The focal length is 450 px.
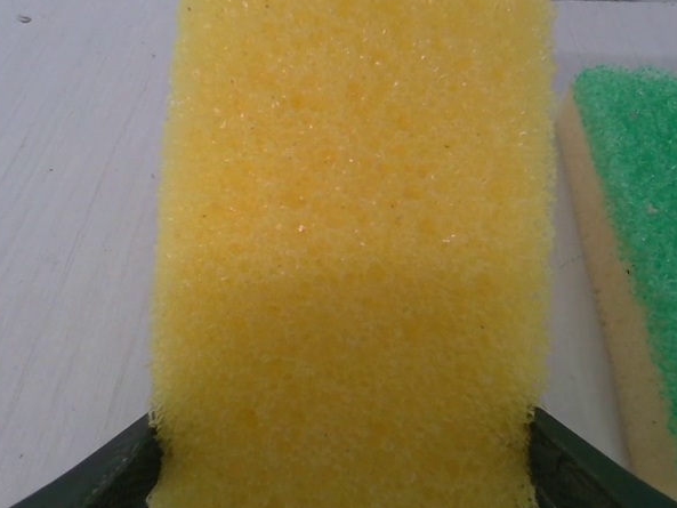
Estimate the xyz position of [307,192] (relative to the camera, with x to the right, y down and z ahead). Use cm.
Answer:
(-0.5, -1.1, 7.6)

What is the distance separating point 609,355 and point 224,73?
105 millimetres

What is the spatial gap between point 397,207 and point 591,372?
0.067m

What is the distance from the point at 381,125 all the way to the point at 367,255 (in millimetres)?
23

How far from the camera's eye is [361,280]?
0.078 m

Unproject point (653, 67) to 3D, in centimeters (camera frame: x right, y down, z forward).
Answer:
(11.4, -6.8, 16.0)

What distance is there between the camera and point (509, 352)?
7.8cm

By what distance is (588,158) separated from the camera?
0.122 meters

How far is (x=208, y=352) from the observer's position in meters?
0.078

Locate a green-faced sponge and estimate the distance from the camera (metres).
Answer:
(639, 224), 0.102 metres

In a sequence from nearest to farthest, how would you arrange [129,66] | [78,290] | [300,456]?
1. [300,456]
2. [78,290]
3. [129,66]

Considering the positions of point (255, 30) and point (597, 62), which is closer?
point (255, 30)

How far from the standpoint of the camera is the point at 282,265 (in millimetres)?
77

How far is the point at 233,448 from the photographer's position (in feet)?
0.251

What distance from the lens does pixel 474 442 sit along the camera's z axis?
76 mm

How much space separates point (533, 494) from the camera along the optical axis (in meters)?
0.077

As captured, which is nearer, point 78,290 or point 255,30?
point 255,30

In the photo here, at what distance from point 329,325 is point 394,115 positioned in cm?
3.8
